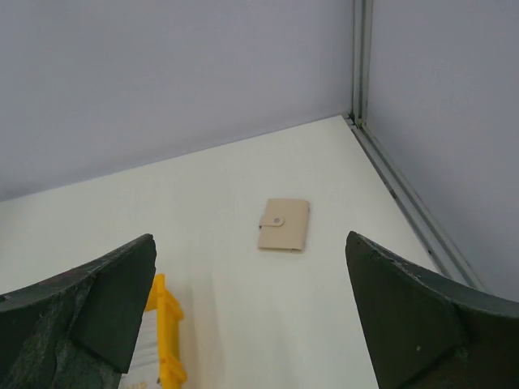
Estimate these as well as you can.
- is the gripper right of the card holder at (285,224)
- Nope
- What's the forward offset of the card holder from the fingertips along the tool axis?
- Roughly 9.6 inches
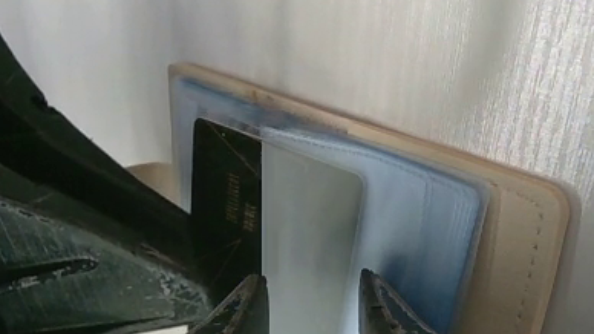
- What's the forward offset of the grey card at (313,238) from the fingertips along the tool axis?
- Roughly 0.7 inches
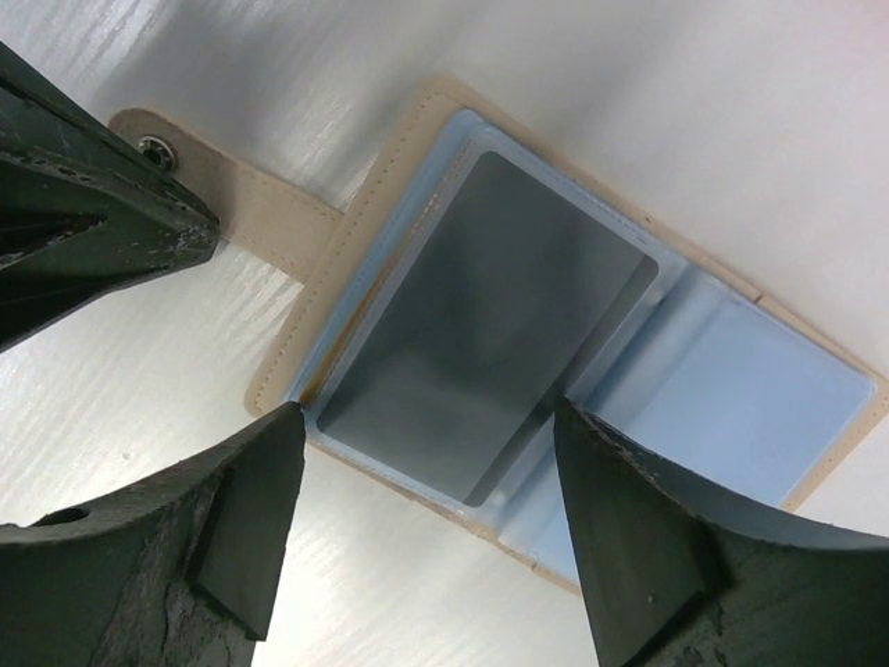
- What's the forward offset of the card holder at (750,402) from the fingertips along the tool axis?
- Roughly 0.2 inches
